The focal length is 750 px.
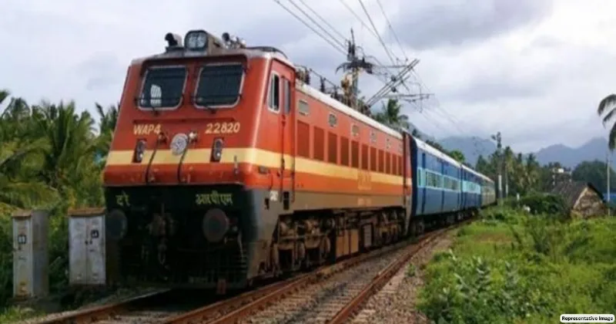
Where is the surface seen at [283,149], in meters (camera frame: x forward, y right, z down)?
(11.98, -0.39, -0.20)

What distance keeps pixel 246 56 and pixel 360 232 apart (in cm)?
825

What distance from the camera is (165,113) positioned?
37.6 ft

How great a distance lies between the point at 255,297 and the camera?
1155 cm

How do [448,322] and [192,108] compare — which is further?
[192,108]

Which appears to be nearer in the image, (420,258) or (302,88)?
(302,88)

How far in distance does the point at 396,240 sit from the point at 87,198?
9.94 meters

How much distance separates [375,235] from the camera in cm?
2019

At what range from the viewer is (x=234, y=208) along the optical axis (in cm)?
1069

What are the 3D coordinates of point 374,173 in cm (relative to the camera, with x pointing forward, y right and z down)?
(1886, 168, 28)

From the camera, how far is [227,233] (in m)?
10.7

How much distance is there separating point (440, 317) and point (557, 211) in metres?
32.4

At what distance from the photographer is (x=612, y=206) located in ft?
158

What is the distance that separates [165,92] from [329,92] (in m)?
6.63

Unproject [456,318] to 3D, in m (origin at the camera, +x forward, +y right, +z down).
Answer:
(8.77, 1.74, 1.83)

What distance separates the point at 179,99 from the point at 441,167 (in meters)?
23.4

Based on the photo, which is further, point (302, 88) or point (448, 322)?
point (302, 88)

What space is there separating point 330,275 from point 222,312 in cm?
500

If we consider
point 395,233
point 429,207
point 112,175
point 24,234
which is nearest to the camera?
point 112,175

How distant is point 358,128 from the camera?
17.3 meters

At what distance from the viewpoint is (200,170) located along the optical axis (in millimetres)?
10758

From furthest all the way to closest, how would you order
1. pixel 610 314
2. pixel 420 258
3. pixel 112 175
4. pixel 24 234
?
1. pixel 420 258
2. pixel 24 234
3. pixel 112 175
4. pixel 610 314

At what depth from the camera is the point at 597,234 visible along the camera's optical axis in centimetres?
2128
